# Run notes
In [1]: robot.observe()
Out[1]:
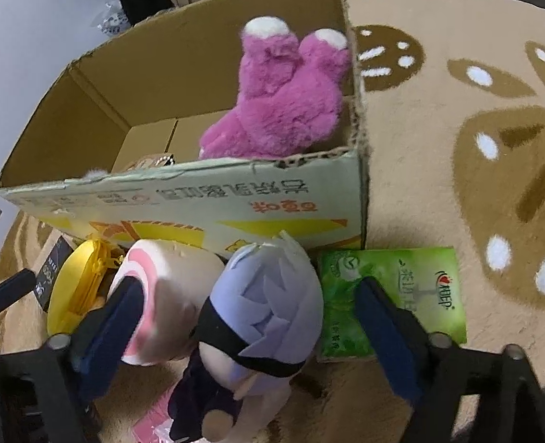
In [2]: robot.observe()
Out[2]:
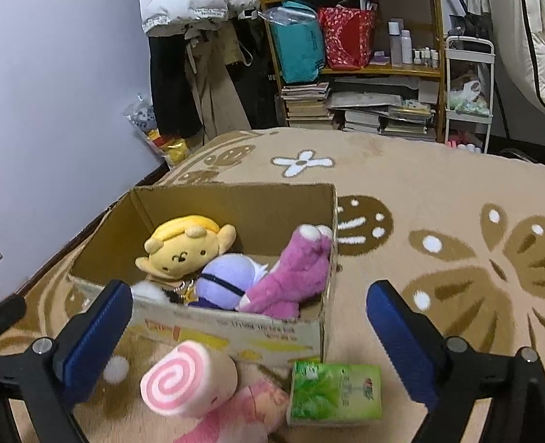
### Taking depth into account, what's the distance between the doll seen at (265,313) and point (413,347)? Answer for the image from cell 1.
My estimate is 50 millimeters.

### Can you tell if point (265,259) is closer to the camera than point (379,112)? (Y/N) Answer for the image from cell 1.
Y

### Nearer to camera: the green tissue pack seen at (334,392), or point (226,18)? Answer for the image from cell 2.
I'd say the green tissue pack seen at (334,392).

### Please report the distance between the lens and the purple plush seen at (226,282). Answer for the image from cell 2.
Approximately 289 millimeters.

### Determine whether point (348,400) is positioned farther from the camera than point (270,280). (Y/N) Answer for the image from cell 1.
Y

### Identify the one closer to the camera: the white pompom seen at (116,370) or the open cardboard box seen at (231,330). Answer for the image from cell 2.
That's the open cardboard box.

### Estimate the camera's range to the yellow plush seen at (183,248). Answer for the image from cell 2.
The depth is 311 millimeters.

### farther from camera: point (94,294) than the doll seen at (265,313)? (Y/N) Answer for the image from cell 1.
Y

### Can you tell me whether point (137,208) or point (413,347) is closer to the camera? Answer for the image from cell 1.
Point (413,347) sits closer.

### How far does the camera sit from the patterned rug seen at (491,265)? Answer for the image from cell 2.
It's about 286 millimeters away.

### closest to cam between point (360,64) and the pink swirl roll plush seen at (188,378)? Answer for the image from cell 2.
the pink swirl roll plush seen at (188,378)

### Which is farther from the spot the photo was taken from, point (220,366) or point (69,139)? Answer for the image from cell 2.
point (69,139)

